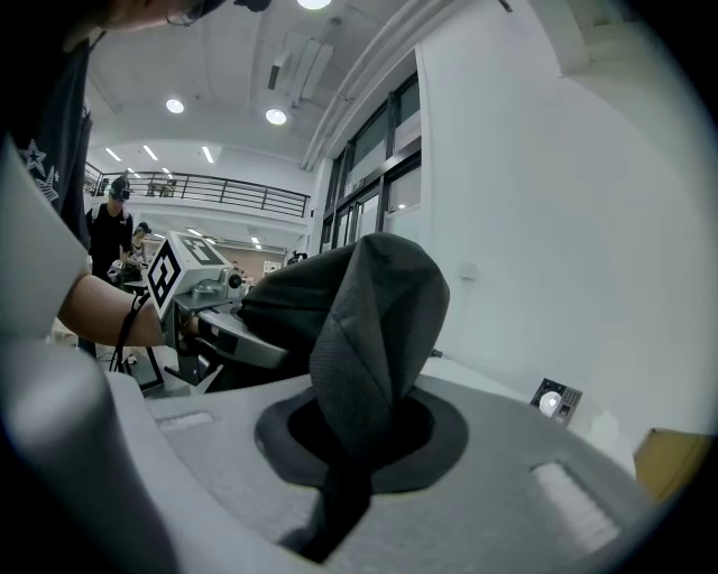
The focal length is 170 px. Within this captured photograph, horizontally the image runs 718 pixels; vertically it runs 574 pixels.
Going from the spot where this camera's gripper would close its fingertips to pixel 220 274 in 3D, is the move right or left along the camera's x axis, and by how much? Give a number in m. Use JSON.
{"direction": "left", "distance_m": 0.164}

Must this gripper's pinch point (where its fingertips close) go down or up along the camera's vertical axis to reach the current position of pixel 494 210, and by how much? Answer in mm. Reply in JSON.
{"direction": "up", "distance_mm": 436}

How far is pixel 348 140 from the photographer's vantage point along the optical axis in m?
3.435

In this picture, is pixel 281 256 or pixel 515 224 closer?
pixel 515 224

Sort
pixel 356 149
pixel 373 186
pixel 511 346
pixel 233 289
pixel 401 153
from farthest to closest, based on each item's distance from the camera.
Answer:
pixel 356 149 → pixel 373 186 → pixel 401 153 → pixel 511 346 → pixel 233 289

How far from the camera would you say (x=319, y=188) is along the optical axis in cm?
405.9

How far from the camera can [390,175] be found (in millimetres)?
1991

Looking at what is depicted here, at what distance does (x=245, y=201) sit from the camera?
12.827 ft

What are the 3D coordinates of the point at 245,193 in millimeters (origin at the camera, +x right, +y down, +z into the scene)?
(-3276, -2527, 3931)

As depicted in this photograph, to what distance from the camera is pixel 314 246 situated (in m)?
4.142

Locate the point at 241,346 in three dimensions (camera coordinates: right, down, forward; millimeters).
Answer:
(-96, 52, 115)

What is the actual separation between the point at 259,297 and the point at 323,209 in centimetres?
454.7

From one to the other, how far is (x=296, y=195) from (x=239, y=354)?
17.733 feet

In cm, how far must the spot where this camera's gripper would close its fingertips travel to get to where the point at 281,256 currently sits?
704.4

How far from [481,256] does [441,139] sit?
3.269 feet

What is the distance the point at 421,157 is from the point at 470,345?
6.177 feet

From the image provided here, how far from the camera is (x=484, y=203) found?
77.1 centimetres

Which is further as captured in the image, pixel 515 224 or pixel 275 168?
pixel 275 168

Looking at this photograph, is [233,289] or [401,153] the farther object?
[401,153]

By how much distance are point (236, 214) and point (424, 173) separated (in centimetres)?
490.9

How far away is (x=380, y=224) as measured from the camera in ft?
6.893

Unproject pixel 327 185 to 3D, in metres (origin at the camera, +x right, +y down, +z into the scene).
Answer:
(-0.905, -2.594, 4.128)

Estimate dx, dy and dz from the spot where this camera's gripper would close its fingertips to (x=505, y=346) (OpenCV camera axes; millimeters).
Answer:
(688, 252, 522)

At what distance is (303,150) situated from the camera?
4.147 m

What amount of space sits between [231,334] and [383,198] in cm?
232.0

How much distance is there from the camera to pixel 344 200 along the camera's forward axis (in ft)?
9.839

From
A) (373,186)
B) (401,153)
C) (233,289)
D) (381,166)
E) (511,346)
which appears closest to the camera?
(233,289)
